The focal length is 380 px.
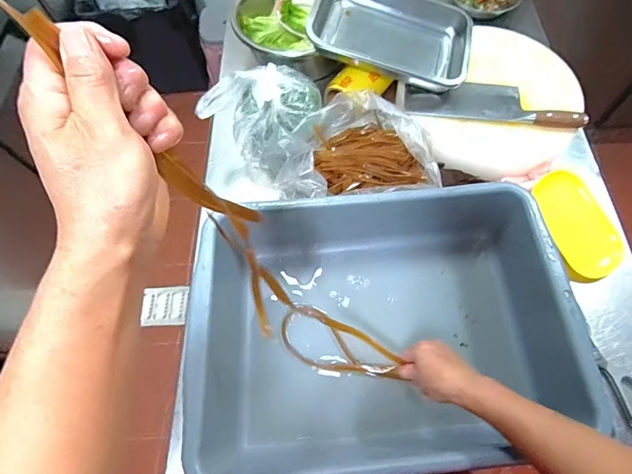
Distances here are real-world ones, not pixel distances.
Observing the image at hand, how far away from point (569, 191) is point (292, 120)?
515 mm

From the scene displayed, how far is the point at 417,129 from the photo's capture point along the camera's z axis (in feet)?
1.93

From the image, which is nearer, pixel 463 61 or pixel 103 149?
pixel 103 149

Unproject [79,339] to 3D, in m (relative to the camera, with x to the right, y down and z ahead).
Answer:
(-0.125, 0.054, 0.219)

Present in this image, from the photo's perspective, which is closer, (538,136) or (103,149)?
(103,149)

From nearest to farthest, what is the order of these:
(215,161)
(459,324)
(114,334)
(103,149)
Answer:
(103,149) → (114,334) → (459,324) → (215,161)

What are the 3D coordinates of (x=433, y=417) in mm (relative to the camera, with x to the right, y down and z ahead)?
(176, 265, 554)

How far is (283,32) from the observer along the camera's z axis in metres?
0.82

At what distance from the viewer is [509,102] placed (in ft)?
2.26

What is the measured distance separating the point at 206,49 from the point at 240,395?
1493 millimetres

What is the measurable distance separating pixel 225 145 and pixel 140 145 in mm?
578

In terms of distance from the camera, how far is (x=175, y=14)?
4.674ft

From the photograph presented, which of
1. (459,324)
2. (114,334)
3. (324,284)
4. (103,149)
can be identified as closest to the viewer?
(103,149)

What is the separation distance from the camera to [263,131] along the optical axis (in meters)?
0.65

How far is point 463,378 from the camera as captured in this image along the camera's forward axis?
43.4 cm

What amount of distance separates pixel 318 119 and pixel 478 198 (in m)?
0.31

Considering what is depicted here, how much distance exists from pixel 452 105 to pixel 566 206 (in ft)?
0.93

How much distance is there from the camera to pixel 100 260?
212mm

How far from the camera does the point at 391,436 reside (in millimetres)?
568

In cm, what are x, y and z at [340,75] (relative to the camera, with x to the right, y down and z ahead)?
(5.1, -31.5, 71.7)

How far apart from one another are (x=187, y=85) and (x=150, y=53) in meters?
0.17

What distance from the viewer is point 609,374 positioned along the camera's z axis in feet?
1.81

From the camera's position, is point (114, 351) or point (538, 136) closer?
point (114, 351)
